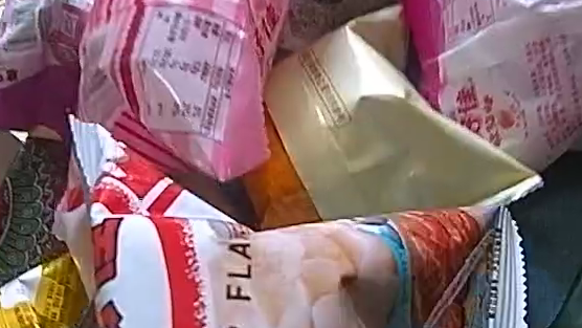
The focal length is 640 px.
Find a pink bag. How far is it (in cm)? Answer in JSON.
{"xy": [186, 15], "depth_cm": 18.9}
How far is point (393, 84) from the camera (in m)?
0.199
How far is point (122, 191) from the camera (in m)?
0.129
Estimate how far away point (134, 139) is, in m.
0.187
